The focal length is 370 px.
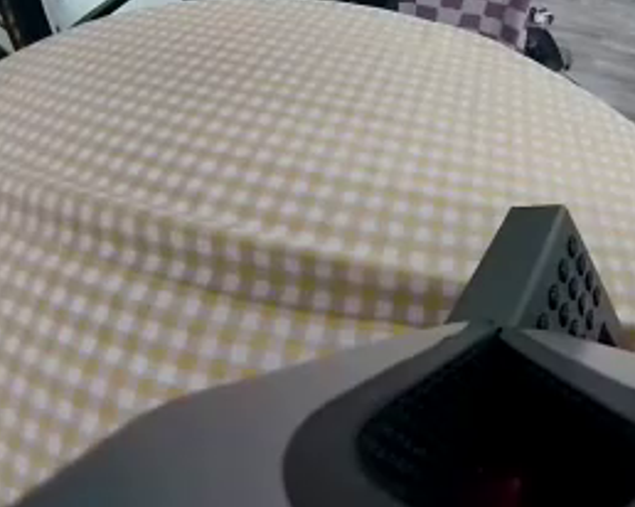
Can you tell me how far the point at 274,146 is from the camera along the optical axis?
342 millimetres

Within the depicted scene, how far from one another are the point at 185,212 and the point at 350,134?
15.6 centimetres

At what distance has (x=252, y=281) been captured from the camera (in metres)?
0.282

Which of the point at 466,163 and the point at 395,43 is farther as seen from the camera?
the point at 395,43

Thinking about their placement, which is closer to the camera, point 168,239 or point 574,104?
point 168,239

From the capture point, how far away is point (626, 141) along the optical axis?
322mm

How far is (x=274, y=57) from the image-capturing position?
1.360ft

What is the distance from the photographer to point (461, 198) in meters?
0.296

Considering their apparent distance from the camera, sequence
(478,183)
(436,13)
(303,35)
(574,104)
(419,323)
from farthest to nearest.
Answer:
(436,13), (303,35), (574,104), (478,183), (419,323)

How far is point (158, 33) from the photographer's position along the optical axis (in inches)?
18.20

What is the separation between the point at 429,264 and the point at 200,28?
1.396 feet

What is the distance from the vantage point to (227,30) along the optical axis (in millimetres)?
453

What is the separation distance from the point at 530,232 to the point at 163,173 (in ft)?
1.010

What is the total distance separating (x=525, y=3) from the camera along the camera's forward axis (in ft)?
3.715

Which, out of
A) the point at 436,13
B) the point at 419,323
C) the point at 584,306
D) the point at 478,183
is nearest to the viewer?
the point at 584,306

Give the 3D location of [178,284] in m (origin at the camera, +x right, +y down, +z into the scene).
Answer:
(-0.098, 0.023, 0.289)

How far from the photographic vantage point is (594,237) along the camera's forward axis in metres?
0.263

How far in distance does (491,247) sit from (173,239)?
24.5 centimetres

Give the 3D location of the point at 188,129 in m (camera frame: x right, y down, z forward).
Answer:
(-0.127, -0.109, 0.362)

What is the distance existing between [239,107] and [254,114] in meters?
0.021

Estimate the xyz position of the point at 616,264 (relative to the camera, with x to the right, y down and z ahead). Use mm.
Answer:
(241, 25, 248)

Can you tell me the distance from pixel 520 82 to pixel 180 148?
15.47 inches

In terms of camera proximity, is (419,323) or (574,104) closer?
(419,323)
